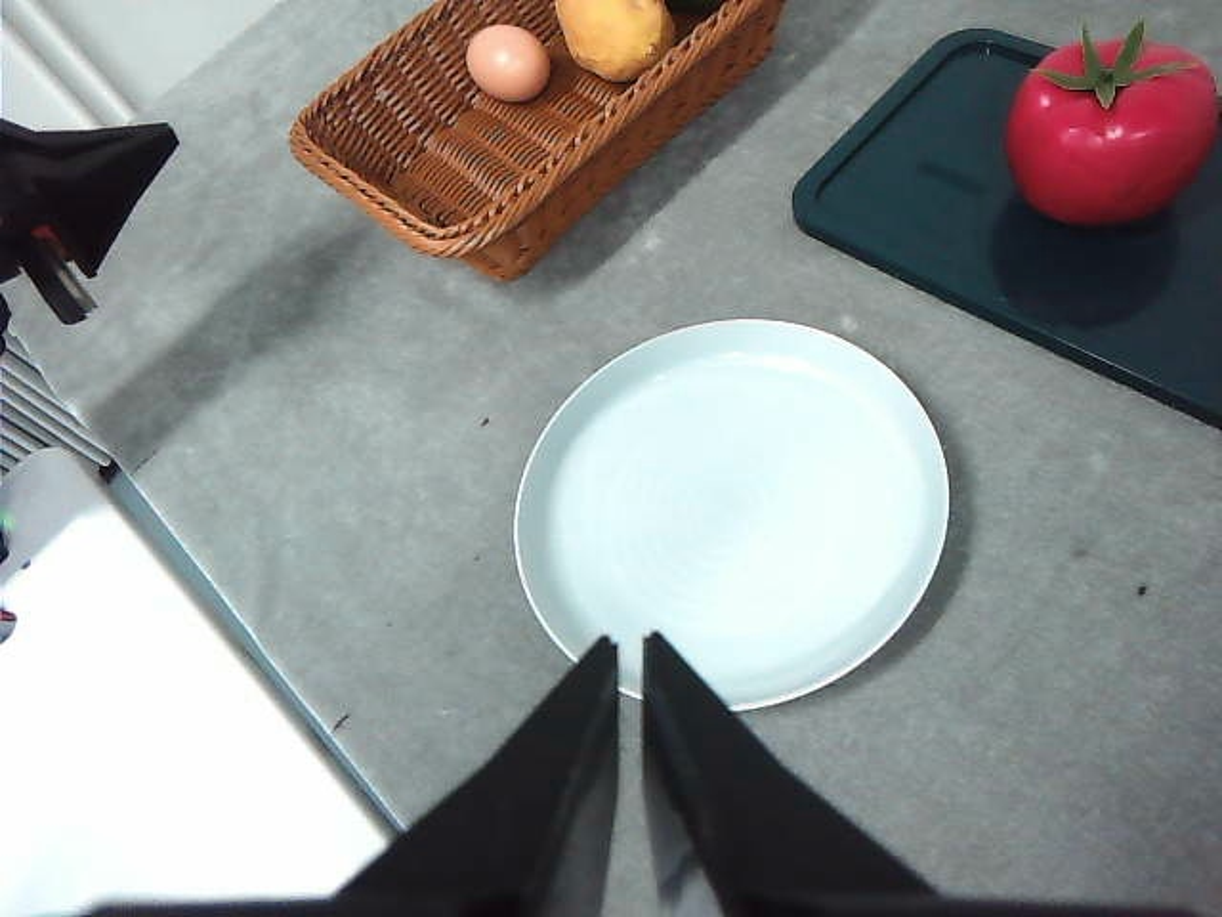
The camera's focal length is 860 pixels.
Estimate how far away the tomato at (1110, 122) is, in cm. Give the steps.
Real span: about 7.7 cm
Edge pixels: (1099, 41), (1125, 220)
Apparent span = sqrt((1125 - 1099)^2 + (220 - 41)^2) = 181 px
Distance from the camera = focal length * real span / apparent span = 860 * 7.7 / 181 = 36.6 cm
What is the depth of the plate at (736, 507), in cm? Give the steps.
Real span: about 18.5 cm
Edge pixels: (520, 483), (943, 540)
Apparent span = sqrt((943 - 520)^2 + (540 - 483)^2) = 427 px
Distance from the camera = focal length * real span / apparent span = 860 * 18.5 / 427 = 37.3 cm
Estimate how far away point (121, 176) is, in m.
0.427
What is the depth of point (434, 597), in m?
0.403
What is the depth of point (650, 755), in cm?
10.9
